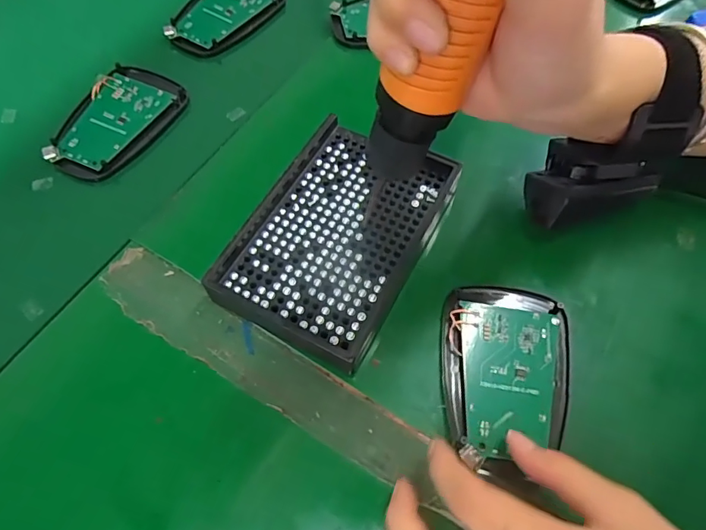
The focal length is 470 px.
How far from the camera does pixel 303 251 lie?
265 millimetres

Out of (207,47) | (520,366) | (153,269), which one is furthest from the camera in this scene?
(207,47)

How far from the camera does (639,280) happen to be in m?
0.27

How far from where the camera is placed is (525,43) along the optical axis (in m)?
0.14

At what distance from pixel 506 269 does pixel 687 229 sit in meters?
0.11

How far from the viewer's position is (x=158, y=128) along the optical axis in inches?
13.17

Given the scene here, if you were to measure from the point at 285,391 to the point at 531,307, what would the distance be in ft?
0.46

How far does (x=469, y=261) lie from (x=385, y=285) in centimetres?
7.6

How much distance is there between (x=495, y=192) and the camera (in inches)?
11.75

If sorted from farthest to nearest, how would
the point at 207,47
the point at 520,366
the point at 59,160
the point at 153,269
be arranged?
the point at 207,47 > the point at 59,160 > the point at 153,269 > the point at 520,366

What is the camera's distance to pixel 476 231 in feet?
1.00

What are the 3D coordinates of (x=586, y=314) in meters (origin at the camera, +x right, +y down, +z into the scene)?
(0.131, 0.028, 0.266)

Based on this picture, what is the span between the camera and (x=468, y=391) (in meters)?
0.23

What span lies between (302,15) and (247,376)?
1.015ft

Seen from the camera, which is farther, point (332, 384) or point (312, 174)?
point (312, 174)

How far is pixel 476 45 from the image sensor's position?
15.7cm

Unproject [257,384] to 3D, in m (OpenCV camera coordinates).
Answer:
(-0.049, 0.062, 0.245)

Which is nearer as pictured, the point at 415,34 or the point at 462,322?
the point at 415,34

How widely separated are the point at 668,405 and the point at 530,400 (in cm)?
7.1

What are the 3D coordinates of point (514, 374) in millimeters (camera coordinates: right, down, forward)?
(81, 55, 239)

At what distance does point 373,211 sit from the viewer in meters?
0.28

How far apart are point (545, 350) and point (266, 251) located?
0.16 metres

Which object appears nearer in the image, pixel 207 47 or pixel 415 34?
pixel 415 34
